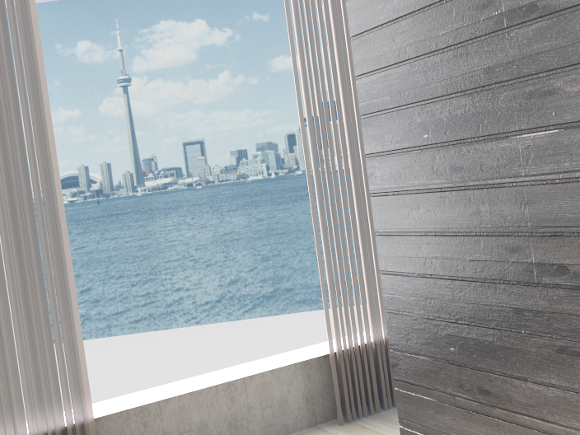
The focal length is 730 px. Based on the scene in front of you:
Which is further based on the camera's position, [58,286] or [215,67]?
[215,67]

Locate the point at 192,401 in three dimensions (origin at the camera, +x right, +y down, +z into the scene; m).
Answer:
(-0.35, 0.66, 2.62)

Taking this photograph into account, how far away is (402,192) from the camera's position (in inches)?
87.5

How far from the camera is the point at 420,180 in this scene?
2.13 m

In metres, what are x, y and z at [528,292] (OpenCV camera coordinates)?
(0.60, 0.19, 1.84)

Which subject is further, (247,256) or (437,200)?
(247,256)

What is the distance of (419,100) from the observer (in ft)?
6.85

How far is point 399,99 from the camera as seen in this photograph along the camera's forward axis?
2.16 meters

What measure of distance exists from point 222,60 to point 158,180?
19.1 ft

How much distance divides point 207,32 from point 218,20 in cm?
72

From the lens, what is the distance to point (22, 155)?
228 cm

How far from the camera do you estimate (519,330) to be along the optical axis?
1.89m

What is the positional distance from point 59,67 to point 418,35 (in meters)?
31.5

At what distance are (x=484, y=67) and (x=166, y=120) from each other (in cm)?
3036

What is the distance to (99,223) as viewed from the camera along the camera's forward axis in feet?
104

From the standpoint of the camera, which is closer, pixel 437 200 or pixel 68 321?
pixel 437 200

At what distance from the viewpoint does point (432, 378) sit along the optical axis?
2.22 meters

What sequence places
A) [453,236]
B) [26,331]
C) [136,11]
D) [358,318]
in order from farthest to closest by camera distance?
[136,11], [358,318], [26,331], [453,236]

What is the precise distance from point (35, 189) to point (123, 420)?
840 mm

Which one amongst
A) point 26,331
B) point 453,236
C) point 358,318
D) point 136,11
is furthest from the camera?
point 136,11

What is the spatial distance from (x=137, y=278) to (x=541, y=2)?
31.1 metres

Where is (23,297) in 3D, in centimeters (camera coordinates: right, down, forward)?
(-83, 25, 227)

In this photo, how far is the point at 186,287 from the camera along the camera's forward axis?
3179 centimetres
